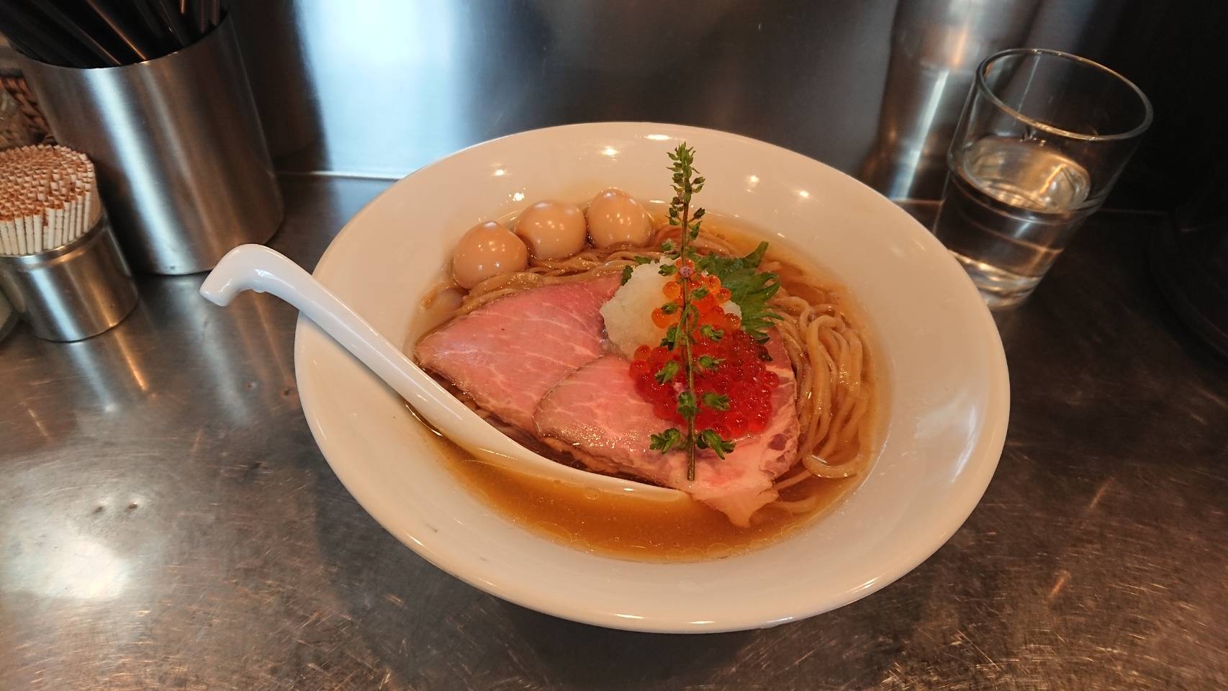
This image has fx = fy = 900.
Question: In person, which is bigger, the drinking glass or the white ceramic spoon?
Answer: The white ceramic spoon.

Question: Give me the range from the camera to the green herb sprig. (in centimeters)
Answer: 28.1 cm.

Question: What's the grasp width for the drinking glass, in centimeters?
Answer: 6.6 cm.

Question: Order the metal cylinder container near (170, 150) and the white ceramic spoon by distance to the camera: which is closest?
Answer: The white ceramic spoon.

